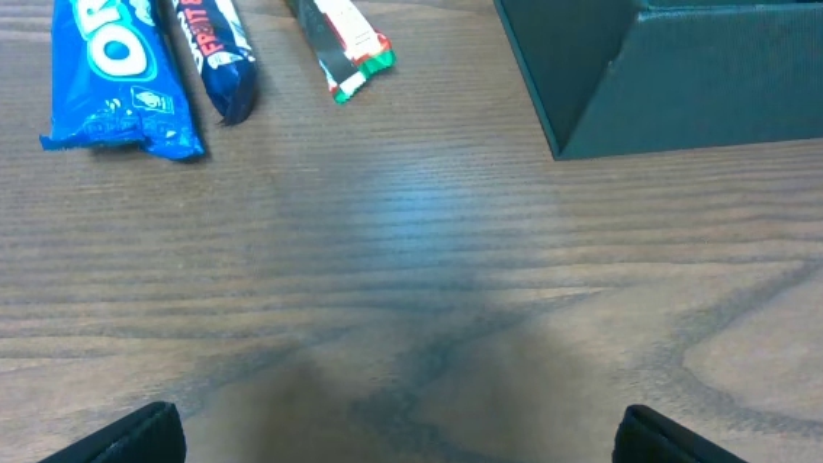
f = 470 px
* **fingertips to the blue packet at (209, 22) (centimeters):** 8.6 to the left, 7.7 up, 17.5 forward
* **fingertips to the blue Oreo pack at (119, 96) (centimeters):** 11.4 to the left, 4.9 up, 13.4 forward
